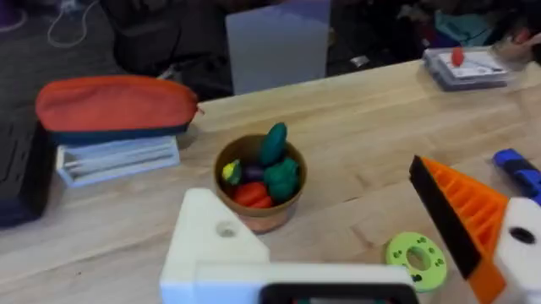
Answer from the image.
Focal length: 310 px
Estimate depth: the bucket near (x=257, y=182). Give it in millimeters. 486 mm
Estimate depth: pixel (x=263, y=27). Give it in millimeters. 1563 mm
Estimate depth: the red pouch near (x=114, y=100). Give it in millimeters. 481 mm
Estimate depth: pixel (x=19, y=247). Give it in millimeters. 455 mm
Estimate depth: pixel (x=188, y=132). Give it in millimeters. 616 mm
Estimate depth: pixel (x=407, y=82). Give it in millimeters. 772 mm
